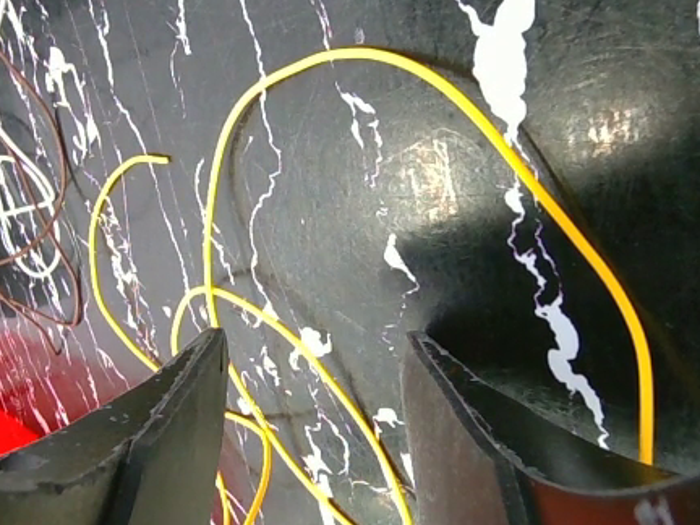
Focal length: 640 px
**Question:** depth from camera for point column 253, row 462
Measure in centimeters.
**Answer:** Its depth is about 23.1 cm.

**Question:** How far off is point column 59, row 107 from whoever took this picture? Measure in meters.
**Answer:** It's about 0.247 m away.

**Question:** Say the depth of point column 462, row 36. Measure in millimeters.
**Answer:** It's roughly 117 mm from the lens.

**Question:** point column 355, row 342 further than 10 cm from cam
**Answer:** Yes

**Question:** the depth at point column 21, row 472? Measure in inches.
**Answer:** 2.6 in from the camera.

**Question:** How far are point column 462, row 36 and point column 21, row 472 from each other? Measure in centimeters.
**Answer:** My estimate is 9.9 cm.

